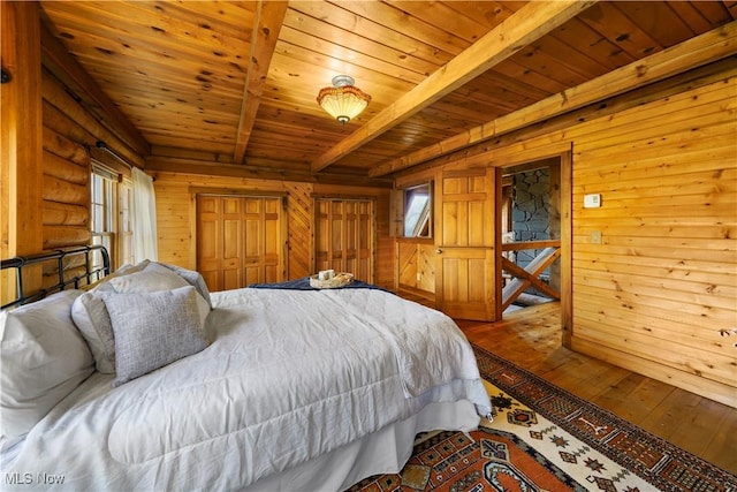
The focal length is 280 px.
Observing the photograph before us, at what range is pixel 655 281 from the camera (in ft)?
7.92

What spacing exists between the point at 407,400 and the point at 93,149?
304 centimetres

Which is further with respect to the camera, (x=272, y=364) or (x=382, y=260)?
(x=382, y=260)

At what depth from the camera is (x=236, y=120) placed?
3.06 metres

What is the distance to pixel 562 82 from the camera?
7.91 ft

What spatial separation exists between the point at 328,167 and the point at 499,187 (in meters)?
2.89

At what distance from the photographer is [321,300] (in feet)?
7.74

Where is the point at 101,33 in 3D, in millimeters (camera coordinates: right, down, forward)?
(-1612, -1281, 1704)

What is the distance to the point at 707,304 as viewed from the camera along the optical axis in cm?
216

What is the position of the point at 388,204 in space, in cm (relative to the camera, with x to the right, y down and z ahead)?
(41, -85, 579)

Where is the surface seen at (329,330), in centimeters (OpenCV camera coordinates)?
(-23, 50, 168)

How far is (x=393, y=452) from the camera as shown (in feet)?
4.92

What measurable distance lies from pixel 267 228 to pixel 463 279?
3.21 m

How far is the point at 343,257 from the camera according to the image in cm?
538

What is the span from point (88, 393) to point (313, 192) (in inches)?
167

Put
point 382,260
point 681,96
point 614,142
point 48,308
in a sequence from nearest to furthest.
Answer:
point 48,308 < point 681,96 < point 614,142 < point 382,260

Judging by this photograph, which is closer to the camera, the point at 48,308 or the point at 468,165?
the point at 48,308

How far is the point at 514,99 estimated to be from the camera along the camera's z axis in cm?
270

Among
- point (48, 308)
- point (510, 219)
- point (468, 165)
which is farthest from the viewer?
point (510, 219)

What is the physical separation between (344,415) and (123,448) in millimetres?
814

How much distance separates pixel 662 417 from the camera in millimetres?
1940

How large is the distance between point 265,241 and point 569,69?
433 centimetres

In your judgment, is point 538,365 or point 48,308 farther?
point 538,365
